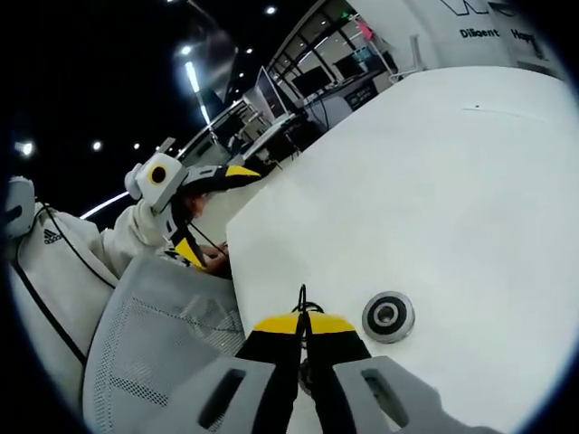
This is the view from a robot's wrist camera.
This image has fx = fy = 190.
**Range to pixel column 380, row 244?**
190 millimeters

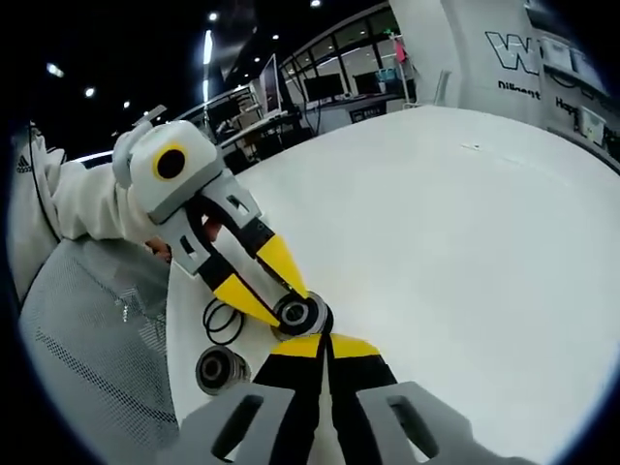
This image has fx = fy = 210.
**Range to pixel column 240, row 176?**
531 millimeters

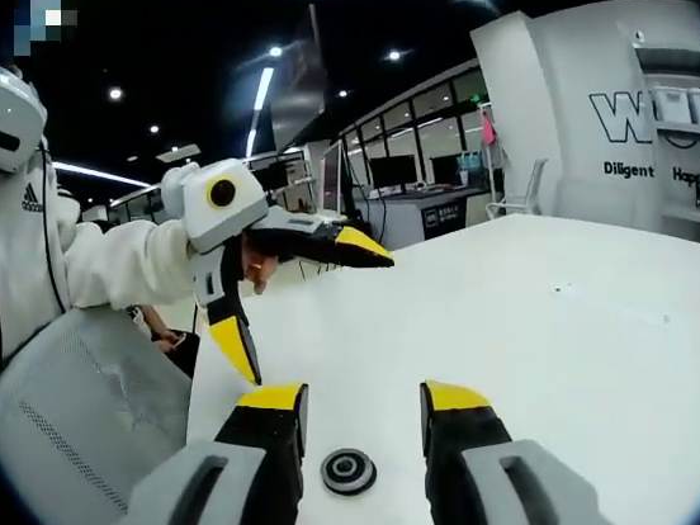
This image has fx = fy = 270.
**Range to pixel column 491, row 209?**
1709 millimeters

